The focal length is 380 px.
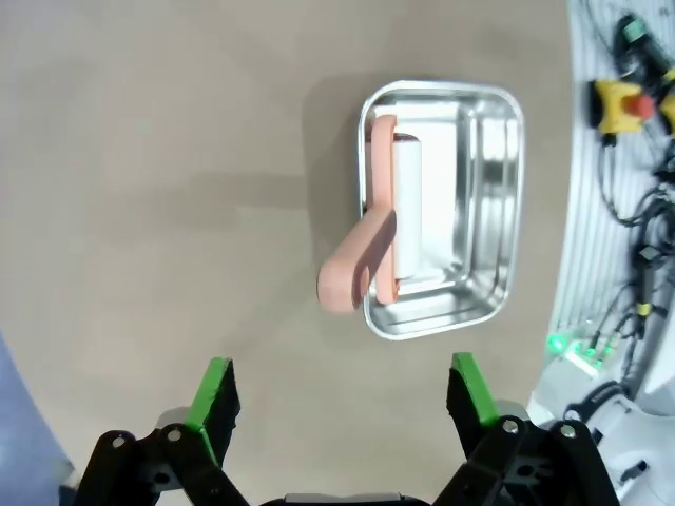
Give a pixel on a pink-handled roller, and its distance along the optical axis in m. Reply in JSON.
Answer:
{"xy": [381, 227], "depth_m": 0.207}

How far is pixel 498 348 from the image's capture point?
395mm

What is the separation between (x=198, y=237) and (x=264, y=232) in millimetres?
52

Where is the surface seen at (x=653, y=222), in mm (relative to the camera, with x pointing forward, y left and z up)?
(574, -630, 71)

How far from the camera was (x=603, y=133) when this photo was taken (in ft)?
1.62

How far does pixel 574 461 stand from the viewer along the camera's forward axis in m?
0.08

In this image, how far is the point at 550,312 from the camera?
39.7 centimetres

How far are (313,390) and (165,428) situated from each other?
0.867 ft

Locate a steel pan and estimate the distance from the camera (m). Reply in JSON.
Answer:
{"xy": [504, 191], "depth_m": 0.280}

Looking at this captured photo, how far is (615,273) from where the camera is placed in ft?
2.00

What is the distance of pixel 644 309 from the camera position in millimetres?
617

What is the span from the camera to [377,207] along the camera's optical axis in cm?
23.6

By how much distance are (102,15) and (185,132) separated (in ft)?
0.40

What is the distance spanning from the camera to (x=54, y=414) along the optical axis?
0.31 metres

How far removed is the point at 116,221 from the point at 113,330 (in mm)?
99

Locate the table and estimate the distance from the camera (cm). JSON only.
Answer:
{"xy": [158, 210], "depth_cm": 26.9}

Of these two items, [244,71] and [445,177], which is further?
[445,177]

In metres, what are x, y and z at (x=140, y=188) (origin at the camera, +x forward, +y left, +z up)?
(0.260, 0.148, 0.053)

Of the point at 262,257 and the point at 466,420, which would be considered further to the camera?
the point at 262,257

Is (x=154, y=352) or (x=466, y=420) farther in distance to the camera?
(x=154, y=352)
